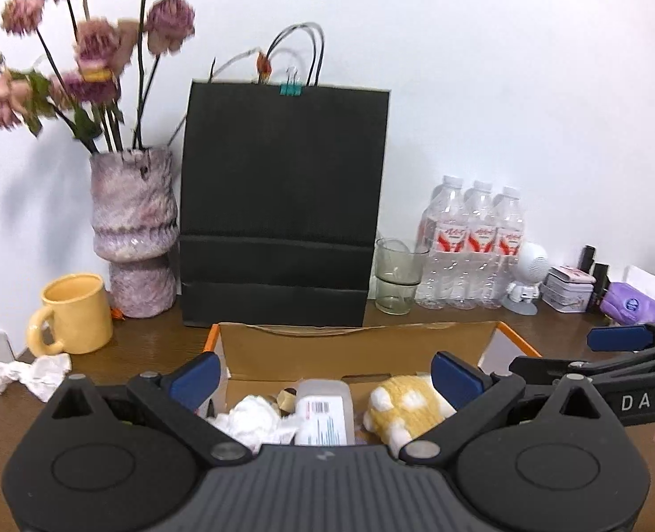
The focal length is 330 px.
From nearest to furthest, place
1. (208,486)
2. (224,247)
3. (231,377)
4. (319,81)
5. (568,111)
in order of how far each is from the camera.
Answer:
(208,486)
(231,377)
(224,247)
(319,81)
(568,111)

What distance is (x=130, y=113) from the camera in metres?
0.428

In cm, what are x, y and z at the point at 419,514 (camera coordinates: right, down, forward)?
(1.5, 4.0, 4.1)

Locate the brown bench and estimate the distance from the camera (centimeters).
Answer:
(150, 343), 38.0 centimeters

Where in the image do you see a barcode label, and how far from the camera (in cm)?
(324, 409), 21.6 cm

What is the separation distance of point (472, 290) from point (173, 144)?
0.556 metres

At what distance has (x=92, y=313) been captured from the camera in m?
0.332

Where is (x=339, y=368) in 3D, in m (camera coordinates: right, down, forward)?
(0.013, 0.111, 0.349)

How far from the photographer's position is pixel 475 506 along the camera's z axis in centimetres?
4.1

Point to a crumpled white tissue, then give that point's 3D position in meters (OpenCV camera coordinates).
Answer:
(252, 418), at (-0.049, 0.100, 0.197)

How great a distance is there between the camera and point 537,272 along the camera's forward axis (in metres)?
0.536

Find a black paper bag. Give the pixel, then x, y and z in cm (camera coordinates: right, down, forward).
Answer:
(283, 197), at (-5.4, -8.5, 40.3)

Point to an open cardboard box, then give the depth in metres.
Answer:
[355,345], 0.342 metres

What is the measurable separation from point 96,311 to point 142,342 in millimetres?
76

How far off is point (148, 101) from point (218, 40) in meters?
0.145

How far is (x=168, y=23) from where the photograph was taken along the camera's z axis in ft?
0.825

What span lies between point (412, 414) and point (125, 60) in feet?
1.460

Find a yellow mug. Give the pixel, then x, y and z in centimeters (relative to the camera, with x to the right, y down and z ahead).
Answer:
[72, 314], at (-30.6, 5.7, 30.9)

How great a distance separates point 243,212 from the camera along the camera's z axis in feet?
1.320

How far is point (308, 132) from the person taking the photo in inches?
15.04

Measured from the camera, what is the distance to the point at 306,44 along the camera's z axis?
0.430 meters

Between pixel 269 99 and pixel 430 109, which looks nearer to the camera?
pixel 269 99

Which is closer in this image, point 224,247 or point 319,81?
point 224,247
